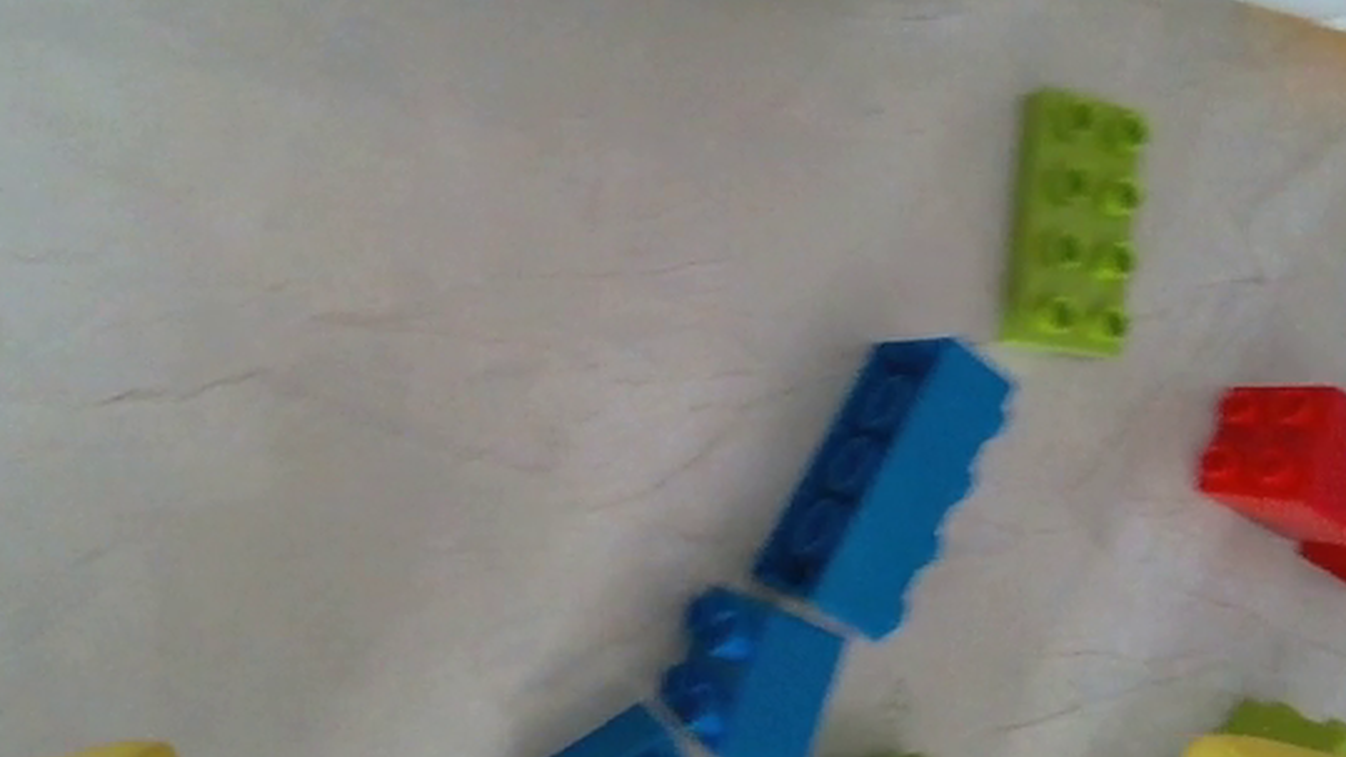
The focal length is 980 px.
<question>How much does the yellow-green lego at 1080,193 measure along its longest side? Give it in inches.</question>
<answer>2.5 inches</answer>
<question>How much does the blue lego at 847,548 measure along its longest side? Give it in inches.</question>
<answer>2.5 inches</answer>
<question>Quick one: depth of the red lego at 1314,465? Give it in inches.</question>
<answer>9.5 inches</answer>
